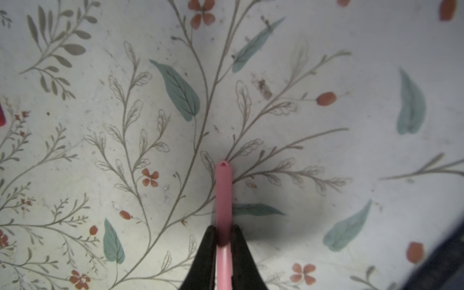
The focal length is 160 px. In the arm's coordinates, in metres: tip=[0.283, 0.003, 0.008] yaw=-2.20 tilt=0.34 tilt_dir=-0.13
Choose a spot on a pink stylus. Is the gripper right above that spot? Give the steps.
Pink stylus: at (223, 190)
Where the gripper would land: (226, 233)
Error right in the image: about -0.001 m
Error up in the image: about 0.027 m
Image right, in the arm's axes = (cos(yaw), sin(yaw)) = (cos(-2.20), sin(-2.20)) = (-0.589, -0.808)
Image up, in the arm's axes = (-sin(yaw), cos(yaw)) = (0.808, -0.589)
Move = error right * image right + error up * image up = -0.001 * (-0.589, -0.808) + 0.027 * (0.808, -0.589) = (0.022, -0.015) m
Target = tip + move = (0.283, 0.003) + (0.022, -0.015) = (0.305, -0.012) m
Length of the move = sqrt(0.022^2 + (-0.015)^2) = 0.027 m
Lined up (within 0.02 m)? 0.027 >= 0.02, so no
